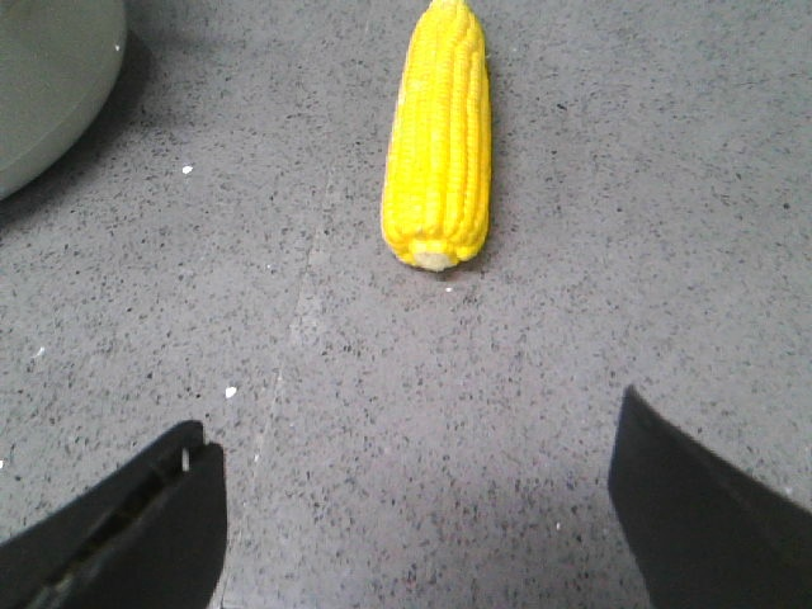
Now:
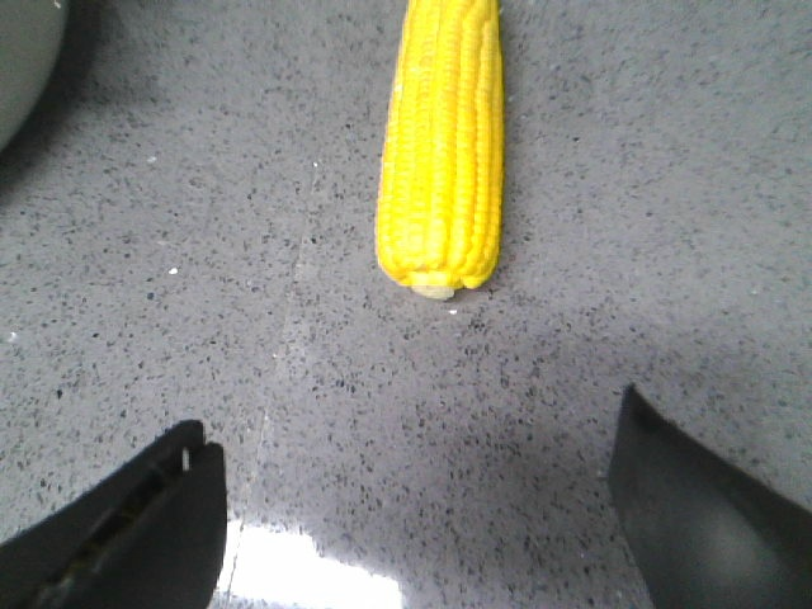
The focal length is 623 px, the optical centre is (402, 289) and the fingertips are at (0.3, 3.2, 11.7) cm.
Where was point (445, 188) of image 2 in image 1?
[441, 169]
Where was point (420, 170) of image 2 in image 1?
[419, 156]
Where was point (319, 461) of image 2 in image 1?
[326, 414]
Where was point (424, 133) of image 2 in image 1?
[423, 129]
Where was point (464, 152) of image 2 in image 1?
[457, 143]
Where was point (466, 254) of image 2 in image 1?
[458, 222]
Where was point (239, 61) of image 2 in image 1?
[266, 94]
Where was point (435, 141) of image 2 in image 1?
[432, 134]
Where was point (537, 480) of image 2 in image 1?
[525, 429]
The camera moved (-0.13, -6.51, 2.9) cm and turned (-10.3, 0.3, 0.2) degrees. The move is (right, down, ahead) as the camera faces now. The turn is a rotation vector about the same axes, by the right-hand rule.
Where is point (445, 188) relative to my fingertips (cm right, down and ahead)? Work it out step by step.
In image 1: (441, 169)
Lens distortion: small
Corrected for the turn = (441, 169) rotated by (10.3, -0.3, -0.2) degrees = (439, 47)
Shift in y = 47 - 188 = -141 px
Pixels from centre = 47 - 289 = -242 px
Depth = (focal length * move down - pixels from centre * move ahead) / shift = (623 * (-6.51) - (-242) * 2.9) / (-141) = (-4055.73 - (-701.8)) / (-141) = -3353.93 / (-141) = 23.8 cm
Right of the camera = (x - centre x) * depth / focal length = (445 - 402) * 23.8 / 623 = 1.6 cm
Down from the camera = (y - centre y) * depth / focal length = (188 - 289) * 23.8 / 623 = -3.9 cm
Offset = (right, down, depth) - fingertips = (1.6, -3.9, 23.8) - (0.3, 3.2, 11.7) = (1.3, -7.1, 12.1) cm
Between the fingers? no
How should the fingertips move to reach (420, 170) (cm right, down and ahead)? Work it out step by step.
In image 1: (419, 156)
Lens distortion: small
Corrected for the turn = (419, 156) rotated by (10.3, -0.3, -0.2) degrees = (416, 33)
Shift in y = 33 - 170 = -137 px
Pixels from centre = 33 - 289 = -256 px
Depth = (focal length * move down - pixels from centre * move ahead) / shift = (623 * (-6.51) - (-256) * 2.9) / (-137) = (-4055.73 - (-742.4)) / (-137) = -3313.33 / (-137) = 24.2 cm
Right of the camera = (x - centre x) * depth / focal length = (420 - 402) * 24.2 / 623 = 0.7 cm
Down from the camera = (y - centre y) * depth / focal length = (170 - 289) * 24.2 / 623 = -4.6 cm
Offset = (right, down, depth) - fingertips = (0.7, -4.6, 24.2) - (0.3, 3.2, 11.7) = (0.4, -7.8, 12.5) cm
Between the fingers? no
